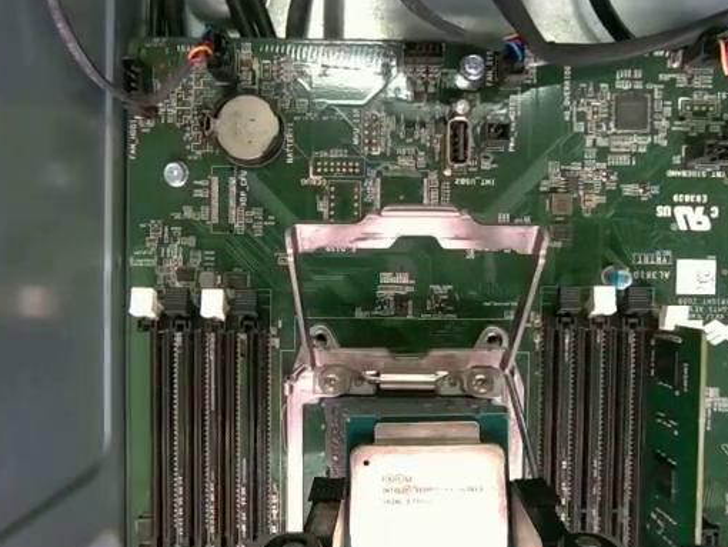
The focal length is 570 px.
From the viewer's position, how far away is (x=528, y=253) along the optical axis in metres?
0.178

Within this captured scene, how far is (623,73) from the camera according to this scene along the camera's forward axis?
0.582 ft

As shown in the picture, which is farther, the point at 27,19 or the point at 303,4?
the point at 303,4

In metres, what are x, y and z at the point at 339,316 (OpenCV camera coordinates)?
(-0.008, 0.014, 0.182)

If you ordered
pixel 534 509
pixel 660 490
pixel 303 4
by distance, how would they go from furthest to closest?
pixel 303 4
pixel 660 490
pixel 534 509

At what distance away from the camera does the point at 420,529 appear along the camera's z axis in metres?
0.143

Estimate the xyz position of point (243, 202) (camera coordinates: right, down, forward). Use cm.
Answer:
(-3.8, -2.3, 18.3)

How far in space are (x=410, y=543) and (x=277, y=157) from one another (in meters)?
0.120

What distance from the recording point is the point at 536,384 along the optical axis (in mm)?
178

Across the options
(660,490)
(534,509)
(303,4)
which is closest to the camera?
(534,509)

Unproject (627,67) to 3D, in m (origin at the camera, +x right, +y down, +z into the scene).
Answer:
(0.085, -0.067, 0.177)

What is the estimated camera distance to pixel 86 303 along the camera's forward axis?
16.8cm

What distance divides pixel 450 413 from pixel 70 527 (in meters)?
0.109

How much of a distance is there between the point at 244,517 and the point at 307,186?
108 mm

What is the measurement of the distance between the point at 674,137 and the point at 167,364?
0.178 meters

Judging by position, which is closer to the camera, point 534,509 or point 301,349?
point 534,509

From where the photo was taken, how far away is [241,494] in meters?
0.182

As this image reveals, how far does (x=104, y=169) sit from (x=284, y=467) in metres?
0.109

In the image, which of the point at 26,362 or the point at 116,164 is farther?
the point at 116,164

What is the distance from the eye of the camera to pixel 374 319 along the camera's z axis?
18.1cm

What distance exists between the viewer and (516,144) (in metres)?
0.179

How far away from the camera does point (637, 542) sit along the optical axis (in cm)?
17.5

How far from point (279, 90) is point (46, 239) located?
8.1 cm
